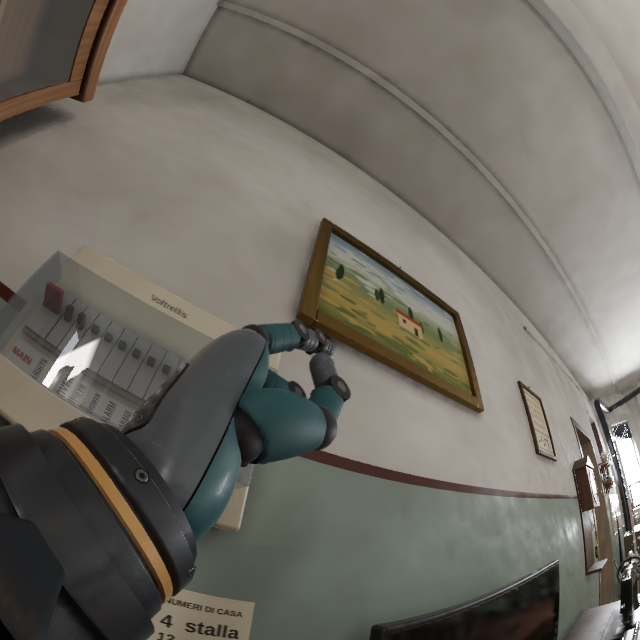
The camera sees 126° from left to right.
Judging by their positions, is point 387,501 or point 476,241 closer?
point 387,501

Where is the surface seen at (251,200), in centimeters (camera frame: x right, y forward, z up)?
(-18.1, 71.1, 31.6)

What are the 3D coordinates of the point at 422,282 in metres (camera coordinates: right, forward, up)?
(0.381, 1.032, 0.140)

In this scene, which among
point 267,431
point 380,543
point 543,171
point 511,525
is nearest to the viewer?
point 267,431

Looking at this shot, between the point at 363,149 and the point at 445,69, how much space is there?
709 mm

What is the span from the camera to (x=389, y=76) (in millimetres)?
1159

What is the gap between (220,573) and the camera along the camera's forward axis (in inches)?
9.18

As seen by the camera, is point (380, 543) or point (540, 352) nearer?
point (380, 543)

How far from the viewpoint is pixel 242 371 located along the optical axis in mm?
106

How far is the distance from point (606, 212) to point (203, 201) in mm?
2642

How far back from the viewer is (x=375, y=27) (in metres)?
0.956

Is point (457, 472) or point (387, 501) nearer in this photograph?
point (387, 501)

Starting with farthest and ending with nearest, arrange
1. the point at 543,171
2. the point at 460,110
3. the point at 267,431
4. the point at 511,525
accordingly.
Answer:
the point at 543,171 > the point at 460,110 > the point at 511,525 > the point at 267,431

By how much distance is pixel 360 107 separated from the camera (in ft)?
4.315

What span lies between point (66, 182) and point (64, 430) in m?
0.656

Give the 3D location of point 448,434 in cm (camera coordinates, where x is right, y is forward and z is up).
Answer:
(30.5, 60.9, -27.2)

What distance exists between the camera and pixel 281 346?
0.159m

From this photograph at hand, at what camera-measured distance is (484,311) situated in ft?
4.425

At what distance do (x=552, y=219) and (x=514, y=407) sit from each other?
4.998 ft

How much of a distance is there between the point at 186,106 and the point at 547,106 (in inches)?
77.73

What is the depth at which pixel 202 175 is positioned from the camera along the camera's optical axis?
0.660m

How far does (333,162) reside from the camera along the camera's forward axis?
1.361 m

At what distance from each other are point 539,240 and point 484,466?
1.825 metres
